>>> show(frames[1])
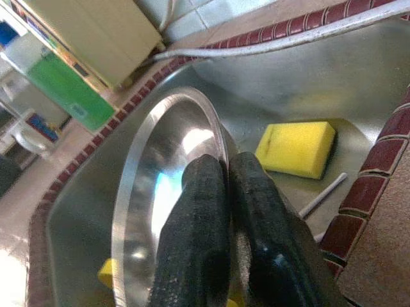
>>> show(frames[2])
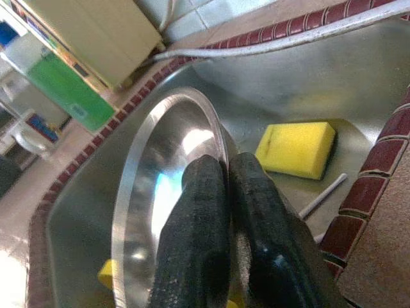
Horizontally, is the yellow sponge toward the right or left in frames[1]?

Right.

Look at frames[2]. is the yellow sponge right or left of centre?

Right.

